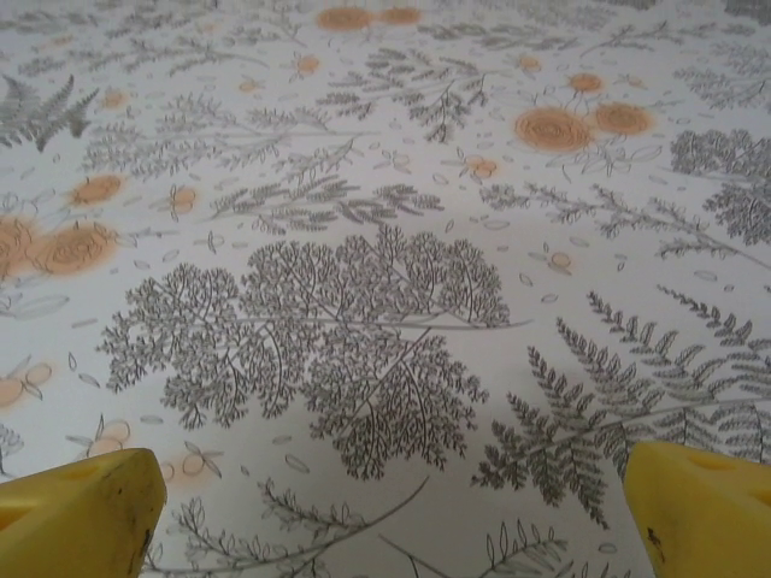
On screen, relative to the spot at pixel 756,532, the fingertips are higher.
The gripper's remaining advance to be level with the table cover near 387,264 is 0.115 m.
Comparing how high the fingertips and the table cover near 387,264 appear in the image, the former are lower.
